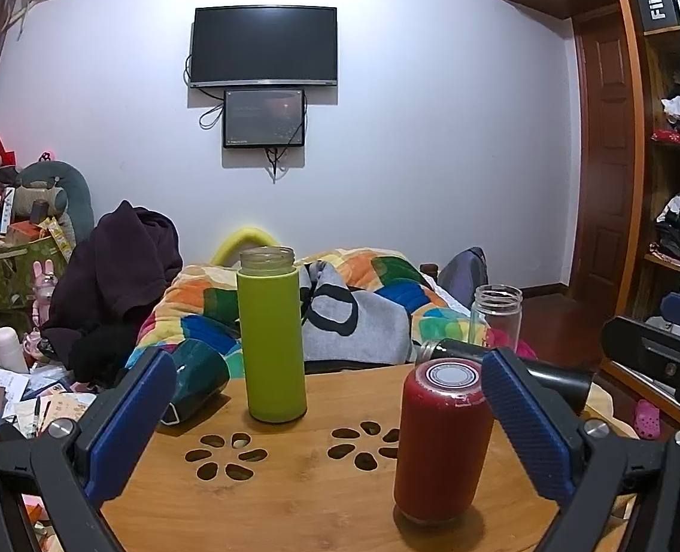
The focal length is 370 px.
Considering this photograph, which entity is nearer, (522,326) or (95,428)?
(95,428)

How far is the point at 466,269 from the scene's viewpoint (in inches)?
75.79

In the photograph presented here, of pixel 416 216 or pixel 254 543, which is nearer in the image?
pixel 254 543

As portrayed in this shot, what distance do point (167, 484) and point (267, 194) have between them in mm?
1688

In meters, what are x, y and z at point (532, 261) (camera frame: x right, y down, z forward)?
(1.336, -0.078, 2.310)

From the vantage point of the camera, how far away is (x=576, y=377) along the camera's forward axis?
1.010ft

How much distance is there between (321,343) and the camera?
61.3 centimetres

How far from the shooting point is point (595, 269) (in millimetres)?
2086

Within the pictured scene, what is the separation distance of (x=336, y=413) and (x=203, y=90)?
1.750 meters

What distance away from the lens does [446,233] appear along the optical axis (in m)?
2.098

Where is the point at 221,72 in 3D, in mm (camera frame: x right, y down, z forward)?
(-579, -987, 1528)

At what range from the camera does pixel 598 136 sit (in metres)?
1.883

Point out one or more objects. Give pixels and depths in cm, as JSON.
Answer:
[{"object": "red cup", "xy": [440, 442], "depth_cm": 19.5}]

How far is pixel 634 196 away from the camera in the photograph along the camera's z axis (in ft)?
3.749

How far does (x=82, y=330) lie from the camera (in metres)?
0.827

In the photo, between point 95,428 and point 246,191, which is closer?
point 95,428

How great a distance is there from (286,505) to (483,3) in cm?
256.5

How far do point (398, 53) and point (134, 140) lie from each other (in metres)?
1.487
